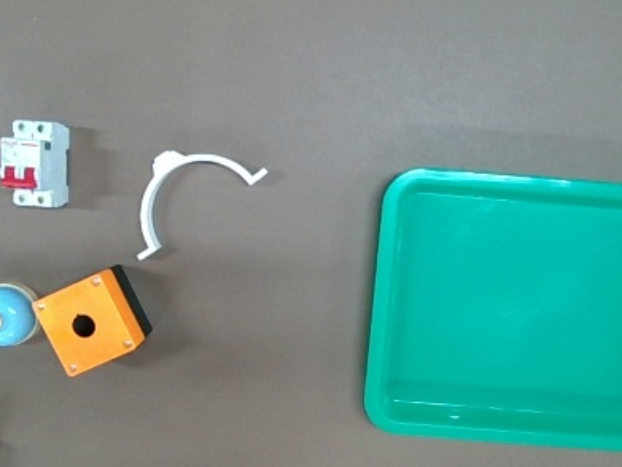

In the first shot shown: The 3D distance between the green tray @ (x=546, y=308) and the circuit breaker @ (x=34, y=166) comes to 19.8in.
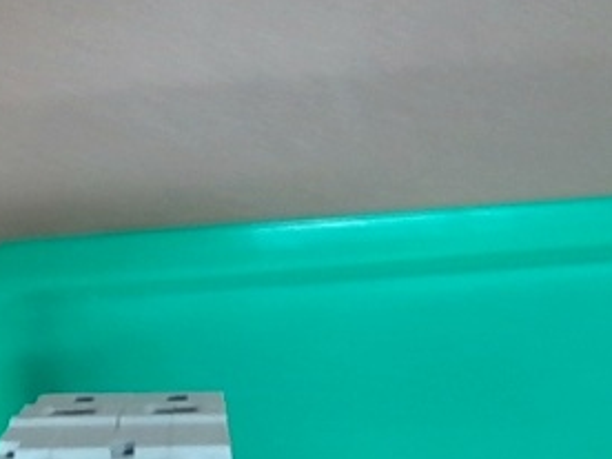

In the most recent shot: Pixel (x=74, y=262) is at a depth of 9.7in.
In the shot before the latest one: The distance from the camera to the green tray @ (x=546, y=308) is 24.2in.
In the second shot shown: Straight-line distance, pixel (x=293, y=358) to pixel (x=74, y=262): 3.1in.
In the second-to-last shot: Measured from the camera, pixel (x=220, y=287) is 24.4in away.
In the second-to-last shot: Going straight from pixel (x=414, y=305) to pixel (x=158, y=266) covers 10.2in.
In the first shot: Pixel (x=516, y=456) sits 24.9in from the camera.
